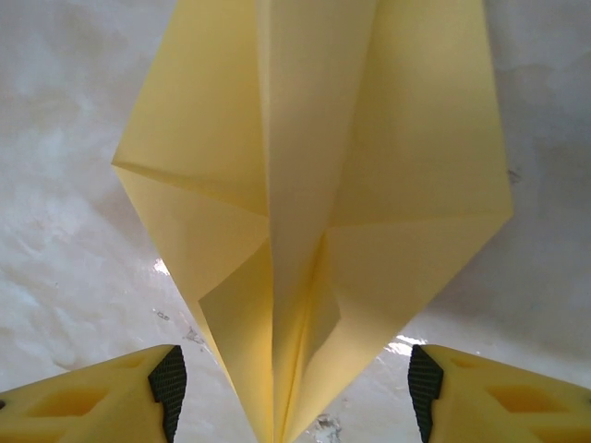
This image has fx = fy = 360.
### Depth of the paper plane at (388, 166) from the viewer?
approx. 10.4 cm

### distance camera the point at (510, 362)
approx. 12.2 cm

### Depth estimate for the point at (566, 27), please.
approx. 10.2 cm

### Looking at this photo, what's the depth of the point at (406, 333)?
approx. 12.8 cm

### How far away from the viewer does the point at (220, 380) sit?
approx. 14.7 cm

